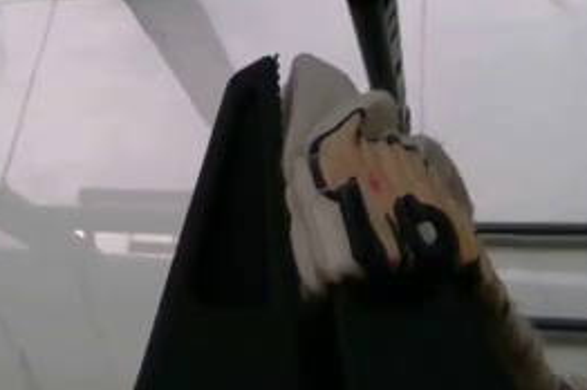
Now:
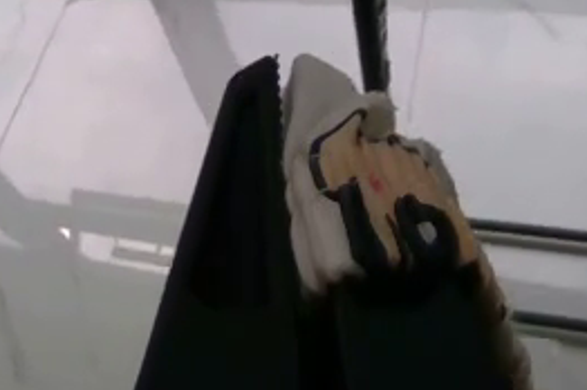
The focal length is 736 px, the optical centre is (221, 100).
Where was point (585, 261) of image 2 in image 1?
out of view
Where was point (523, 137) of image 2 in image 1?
[543, 125]
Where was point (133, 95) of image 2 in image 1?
[129, 122]
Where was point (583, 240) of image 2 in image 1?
out of view
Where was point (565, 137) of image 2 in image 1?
out of view
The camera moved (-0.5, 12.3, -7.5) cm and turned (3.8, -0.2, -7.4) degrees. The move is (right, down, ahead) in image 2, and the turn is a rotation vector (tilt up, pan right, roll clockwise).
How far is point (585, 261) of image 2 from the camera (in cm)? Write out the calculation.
In image 1: out of view, so can't triangulate
Estimated depth: about 113.5 cm
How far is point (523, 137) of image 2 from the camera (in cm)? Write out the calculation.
In image 1: (543, 125)
Lens distortion: small
With the camera's turn undone = (543, 125) rotated by (-3.8, 0.2, 7.4) degrees = (539, 216)
Parallax in y = 216 - 137 = 79 px
Pixels from centre = 216 - 100 = 116 px
Depth = (focal length * move down - pixels from centre * move ahead) / parallax = (736 * 12.3 - 116 * (-7.5)) / 79 = (9052.8 - (-870)) / 79 = 9922.8 / 79 = 125.6 cm
